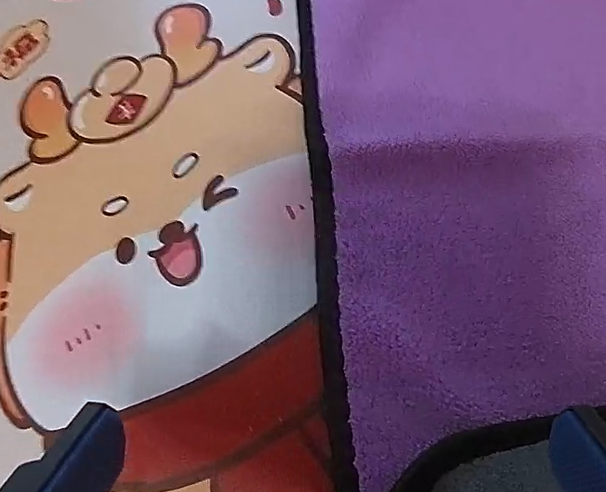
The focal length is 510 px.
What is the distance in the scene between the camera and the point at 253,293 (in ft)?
0.588

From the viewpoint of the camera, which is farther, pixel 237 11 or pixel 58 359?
pixel 237 11

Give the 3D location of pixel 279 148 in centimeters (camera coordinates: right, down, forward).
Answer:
(-0.9, -3.8, 19.9)

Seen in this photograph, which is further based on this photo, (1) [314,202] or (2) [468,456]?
(1) [314,202]

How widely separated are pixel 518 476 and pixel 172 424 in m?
0.115

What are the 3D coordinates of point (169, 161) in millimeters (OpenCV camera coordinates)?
(-53, -34, 199)

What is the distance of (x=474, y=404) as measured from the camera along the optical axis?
15.8 cm

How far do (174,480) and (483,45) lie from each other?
217mm

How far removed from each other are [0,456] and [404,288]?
0.544 feet

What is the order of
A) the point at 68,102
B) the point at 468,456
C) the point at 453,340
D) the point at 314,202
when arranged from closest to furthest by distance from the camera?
the point at 468,456, the point at 453,340, the point at 314,202, the point at 68,102

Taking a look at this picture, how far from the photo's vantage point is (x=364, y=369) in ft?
0.538

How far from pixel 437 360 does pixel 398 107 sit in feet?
0.328

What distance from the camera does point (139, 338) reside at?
175mm

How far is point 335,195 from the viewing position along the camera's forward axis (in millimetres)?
186

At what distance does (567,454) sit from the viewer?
9.7 cm

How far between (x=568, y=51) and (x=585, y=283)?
0.116 m

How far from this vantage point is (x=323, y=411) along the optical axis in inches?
6.47

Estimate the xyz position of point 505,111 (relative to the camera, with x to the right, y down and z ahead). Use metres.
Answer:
(0.083, -0.057, 0.196)

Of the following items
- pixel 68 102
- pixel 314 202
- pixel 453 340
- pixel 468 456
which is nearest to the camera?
pixel 468 456

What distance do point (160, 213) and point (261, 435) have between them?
0.296 feet

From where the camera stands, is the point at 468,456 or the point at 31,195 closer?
the point at 468,456

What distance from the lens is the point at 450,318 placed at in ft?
0.553

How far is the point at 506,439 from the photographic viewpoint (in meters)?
0.143
